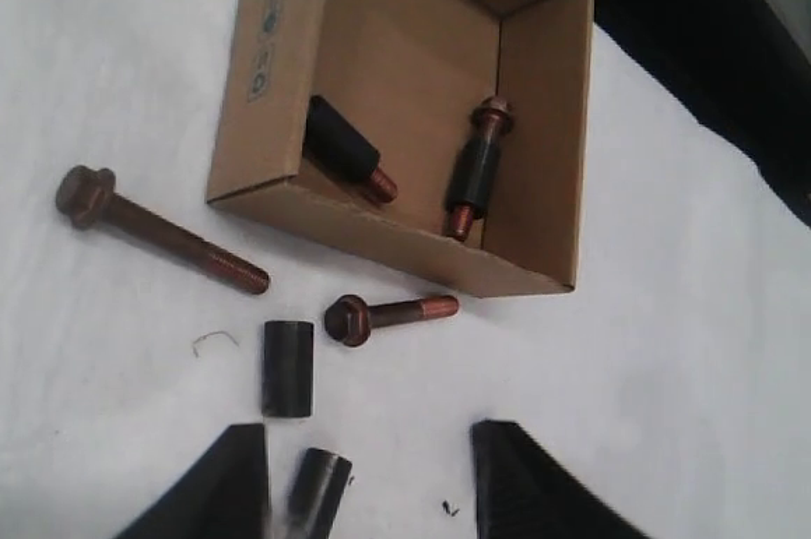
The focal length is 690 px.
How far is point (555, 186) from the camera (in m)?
0.305
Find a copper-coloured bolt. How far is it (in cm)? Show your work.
Pixel: (492, 116)
Endpoints: (459, 162), (494, 173)
Size in the image = √((494 - 459)² + (173 - 162)²) = 37 px
Physical size ≈ 1.7 cm
Distance = focal length × physical size / size in the image = 690 × 1.7 / 37 = 31.7 cm
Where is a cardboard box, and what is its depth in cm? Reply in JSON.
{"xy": [406, 56], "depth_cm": 30.7}
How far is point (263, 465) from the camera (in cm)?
11.1
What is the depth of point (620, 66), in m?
0.436
